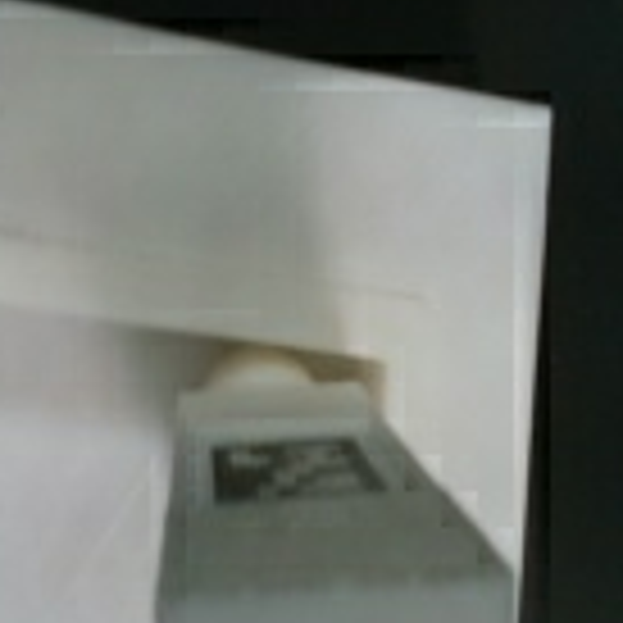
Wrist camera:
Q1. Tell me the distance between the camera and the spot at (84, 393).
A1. 14.2 cm

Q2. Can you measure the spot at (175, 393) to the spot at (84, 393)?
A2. 1.8 cm

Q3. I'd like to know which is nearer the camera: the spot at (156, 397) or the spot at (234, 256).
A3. the spot at (234, 256)

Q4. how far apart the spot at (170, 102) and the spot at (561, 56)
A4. 8.6 cm

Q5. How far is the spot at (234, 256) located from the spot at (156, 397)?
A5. 3.3 cm

